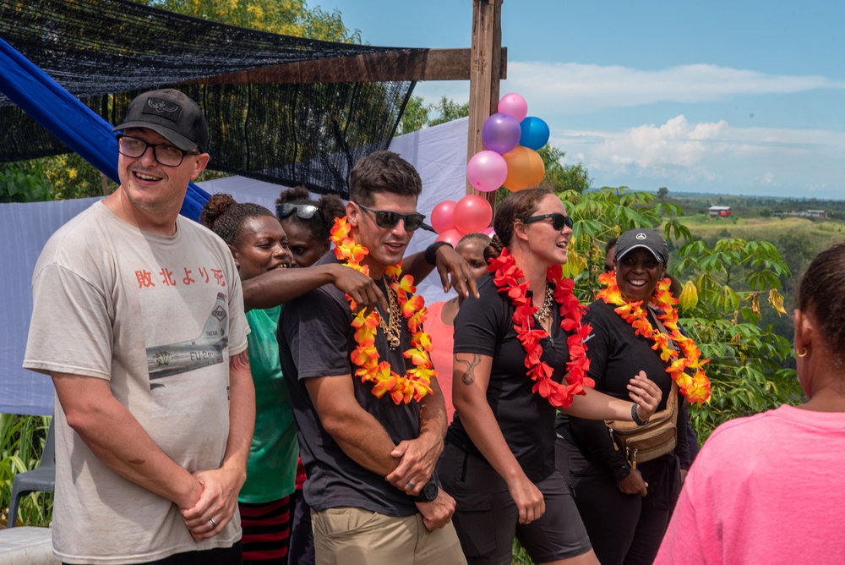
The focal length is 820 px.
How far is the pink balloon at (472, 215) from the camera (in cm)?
582.8
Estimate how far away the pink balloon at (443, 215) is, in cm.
611.3
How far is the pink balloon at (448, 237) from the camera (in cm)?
581.1
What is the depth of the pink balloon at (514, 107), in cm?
627.0
